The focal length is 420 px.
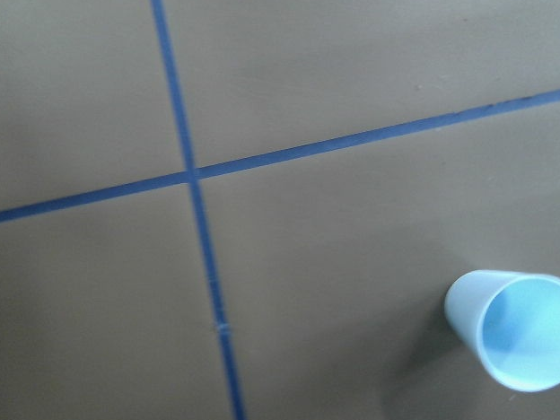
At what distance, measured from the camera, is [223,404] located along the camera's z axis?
0.363 metres

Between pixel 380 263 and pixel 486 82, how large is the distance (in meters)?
0.183

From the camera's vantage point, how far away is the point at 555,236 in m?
0.362

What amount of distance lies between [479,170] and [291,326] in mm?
213

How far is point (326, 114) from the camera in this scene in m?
0.366

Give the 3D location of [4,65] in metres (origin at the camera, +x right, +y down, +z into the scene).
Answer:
(-0.243, -0.128, 0.369)

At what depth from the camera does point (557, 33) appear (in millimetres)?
364

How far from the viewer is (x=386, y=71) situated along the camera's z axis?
1.200 feet

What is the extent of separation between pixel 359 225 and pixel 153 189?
182 mm

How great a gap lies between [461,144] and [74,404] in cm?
40.7

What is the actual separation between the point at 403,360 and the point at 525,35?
30.4 centimetres

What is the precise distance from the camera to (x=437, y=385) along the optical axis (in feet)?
1.187

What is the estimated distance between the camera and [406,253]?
14.31 inches

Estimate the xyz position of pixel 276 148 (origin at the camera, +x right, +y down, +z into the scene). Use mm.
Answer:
(-3, -54, 366)

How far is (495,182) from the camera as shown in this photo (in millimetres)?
363

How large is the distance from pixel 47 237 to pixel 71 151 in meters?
0.079

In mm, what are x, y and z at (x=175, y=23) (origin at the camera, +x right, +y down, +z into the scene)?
(-92, -163, 368)

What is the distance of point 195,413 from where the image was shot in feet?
1.190
